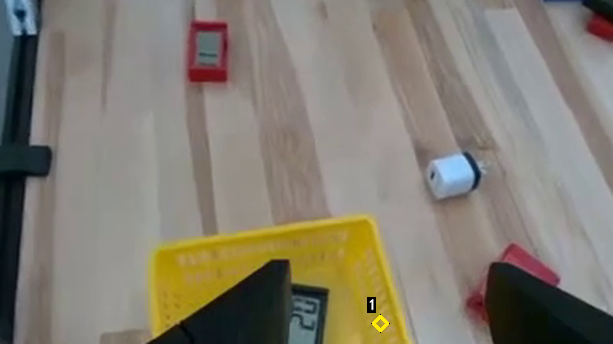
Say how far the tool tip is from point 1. 10.0 inches
